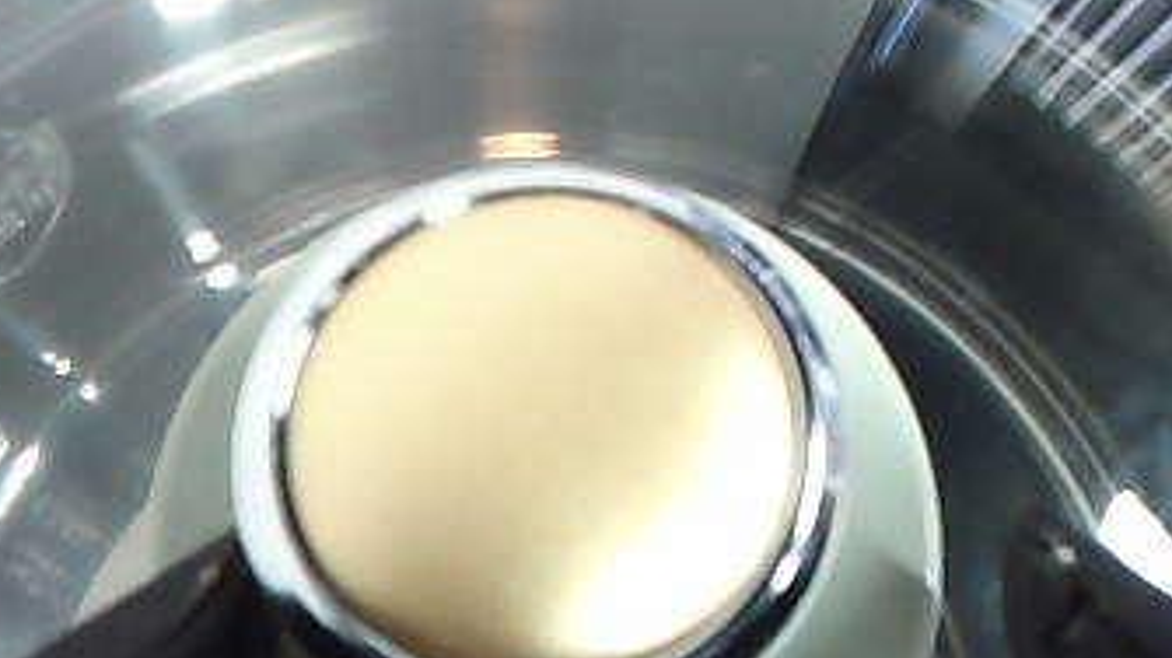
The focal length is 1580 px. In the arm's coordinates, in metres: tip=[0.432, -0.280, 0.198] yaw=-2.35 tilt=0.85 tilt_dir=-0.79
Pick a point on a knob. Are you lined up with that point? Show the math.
Knob: pixel (551, 435)
Going straight down, the gripper lands at: (640, 568)
Offset right in the picture ~ -0.006 m
Offset up in the picture ~ 0.006 m
Picture right, in the arm's axes = (cos(yaw), sin(yaw)) = (cos(-2.35), sin(-2.35)) = (-0.703, -0.711)
Picture up, in the arm's axes = (-sin(yaw), cos(yaw)) = (0.711, -0.703)
Move = offset right * picture right + offset up * picture up = -0.006 * (-0.703, -0.711) + 0.006 * (0.711, -0.703) = (0.008, 0.000) m
Target = tip + move = (0.432, -0.280) + (0.008, 0.000) = (0.440, -0.280) m
Distance to move = sqrt(0.008**2 + 0.000**2) = 0.008 m
Lined up (within 0.02 m)? 0.008 < 0.02, so yes
